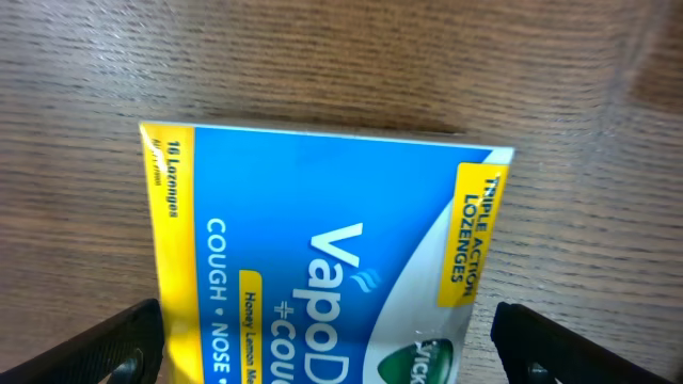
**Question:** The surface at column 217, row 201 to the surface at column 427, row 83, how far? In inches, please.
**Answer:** Just about 2.5 in.

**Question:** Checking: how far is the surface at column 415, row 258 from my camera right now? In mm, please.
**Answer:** The camera is 78 mm from the surface at column 415, row 258.

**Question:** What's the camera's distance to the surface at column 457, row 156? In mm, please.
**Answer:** Close to 71 mm.

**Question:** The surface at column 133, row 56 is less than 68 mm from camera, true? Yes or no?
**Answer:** no

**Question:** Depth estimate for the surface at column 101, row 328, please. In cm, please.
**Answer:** I'd say 7.2 cm.

